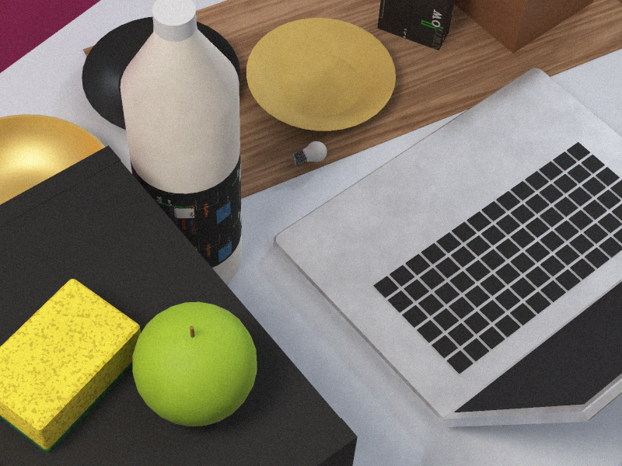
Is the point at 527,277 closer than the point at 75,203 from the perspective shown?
No

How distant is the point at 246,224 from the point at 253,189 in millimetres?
39

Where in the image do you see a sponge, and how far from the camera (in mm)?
(64,363), 753 mm

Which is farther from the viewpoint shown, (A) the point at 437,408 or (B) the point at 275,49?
(B) the point at 275,49

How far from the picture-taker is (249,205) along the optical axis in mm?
1120

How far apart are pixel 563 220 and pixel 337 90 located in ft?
0.850

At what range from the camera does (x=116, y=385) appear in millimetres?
789

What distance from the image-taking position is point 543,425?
100.6 cm

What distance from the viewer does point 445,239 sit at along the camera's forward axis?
3.573ft

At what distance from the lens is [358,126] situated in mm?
1176

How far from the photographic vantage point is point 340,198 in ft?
3.647

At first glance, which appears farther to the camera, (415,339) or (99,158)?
(415,339)

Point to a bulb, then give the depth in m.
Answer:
(310, 154), 1.135 m

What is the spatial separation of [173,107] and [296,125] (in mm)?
299

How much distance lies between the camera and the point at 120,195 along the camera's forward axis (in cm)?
87.4

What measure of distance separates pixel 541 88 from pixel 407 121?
5.53 inches

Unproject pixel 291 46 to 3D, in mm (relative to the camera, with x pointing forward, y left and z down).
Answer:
(1217, 20, -190)

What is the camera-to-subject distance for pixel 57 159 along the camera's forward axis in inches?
44.24

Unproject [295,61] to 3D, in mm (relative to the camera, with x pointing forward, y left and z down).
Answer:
(1214, 16, -173)
